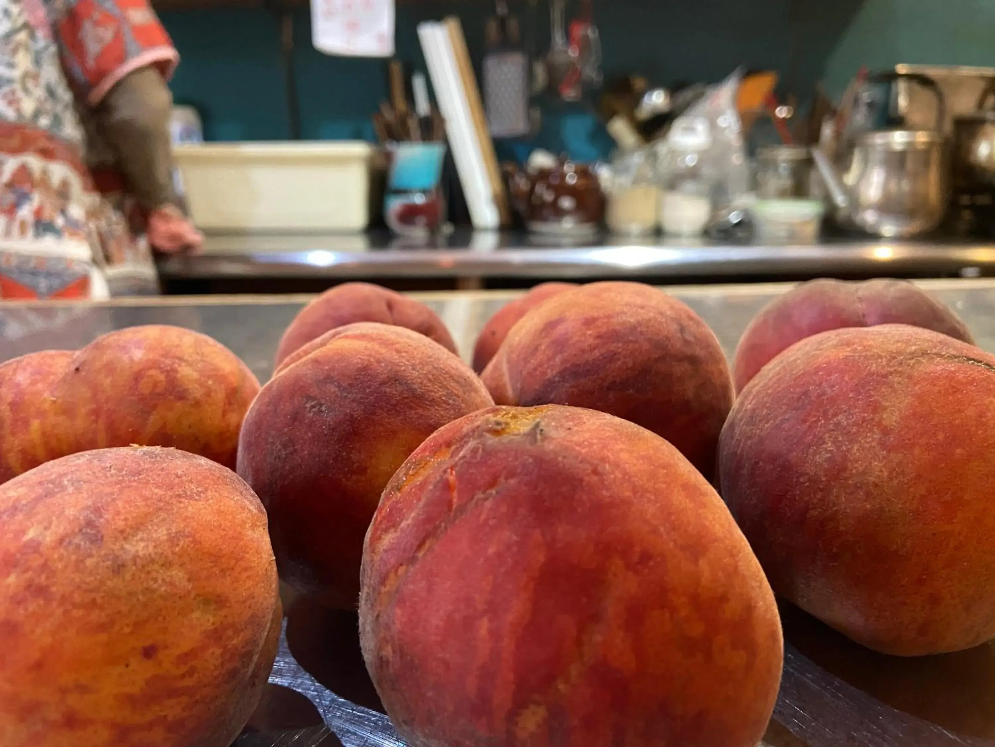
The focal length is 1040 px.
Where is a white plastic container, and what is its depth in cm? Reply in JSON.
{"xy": [277, 186], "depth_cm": 174.9}
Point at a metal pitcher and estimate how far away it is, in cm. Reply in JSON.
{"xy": [892, 174], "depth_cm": 161.3}
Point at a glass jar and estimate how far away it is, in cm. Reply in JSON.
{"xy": [686, 180], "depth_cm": 174.0}
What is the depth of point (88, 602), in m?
0.627
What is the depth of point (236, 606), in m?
0.646
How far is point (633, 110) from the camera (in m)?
1.860
